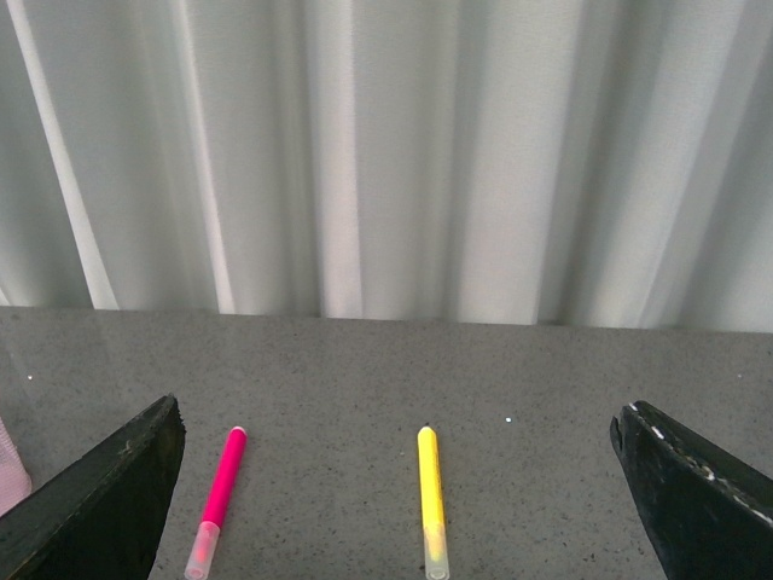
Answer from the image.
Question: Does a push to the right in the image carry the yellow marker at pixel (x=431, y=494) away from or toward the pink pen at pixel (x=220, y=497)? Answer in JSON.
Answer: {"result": "away from"}

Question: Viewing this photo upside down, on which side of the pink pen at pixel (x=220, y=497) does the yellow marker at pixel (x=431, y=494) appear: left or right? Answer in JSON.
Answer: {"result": "left"}

